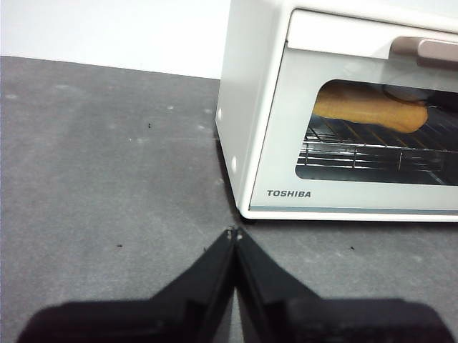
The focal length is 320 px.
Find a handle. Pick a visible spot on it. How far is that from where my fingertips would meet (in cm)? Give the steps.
Where the fingertips would meet: at (237, 249), depth: about 12.3 cm
Handle: at (431, 53), depth: about 20.4 cm
Ahead = object depth - fingertip depth = 20.4 - 12.3 = 8.1 cm
Right of the fingertips: about 12.2 cm
Down from the fingertips: about -10.4 cm
Total distance = sqrt(ahead^2 + right^2 + down^2) = sqrt(8.1^2 + 12.2^2 + (-10.4)^2) = 18.0 cm
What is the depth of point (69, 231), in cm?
28.6
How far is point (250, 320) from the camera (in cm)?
9.1
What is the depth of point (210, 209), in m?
0.340
